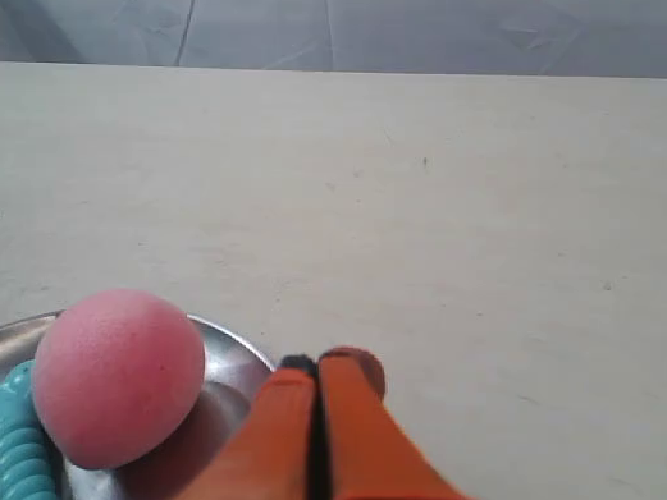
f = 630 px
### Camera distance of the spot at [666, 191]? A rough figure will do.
0.45 m

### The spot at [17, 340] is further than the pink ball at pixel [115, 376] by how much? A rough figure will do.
0.10 m

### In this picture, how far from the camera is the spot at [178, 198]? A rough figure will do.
0.50 m

